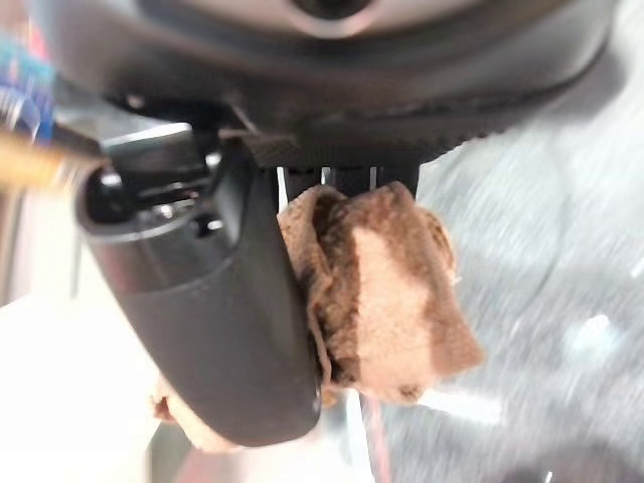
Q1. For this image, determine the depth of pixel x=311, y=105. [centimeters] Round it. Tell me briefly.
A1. The z-distance from the camera to pixel x=311, y=105 is 5 centimeters.

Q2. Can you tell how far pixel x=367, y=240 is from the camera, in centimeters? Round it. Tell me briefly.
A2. Looking through the camera, pixel x=367, y=240 is about 7 centimeters away.

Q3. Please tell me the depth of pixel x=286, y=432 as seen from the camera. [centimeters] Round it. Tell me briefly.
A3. Pixel x=286, y=432 has a depth from the camera of 8 centimeters.

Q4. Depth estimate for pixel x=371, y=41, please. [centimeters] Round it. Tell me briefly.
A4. Pixel x=371, y=41 appears at a camera distance of 4 centimeters.

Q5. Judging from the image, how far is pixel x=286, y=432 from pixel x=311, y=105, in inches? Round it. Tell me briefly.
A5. The distance separating pixel x=286, y=432 and pixel x=311, y=105 is roughly 3 inches.

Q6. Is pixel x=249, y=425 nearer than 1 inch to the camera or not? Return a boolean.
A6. False

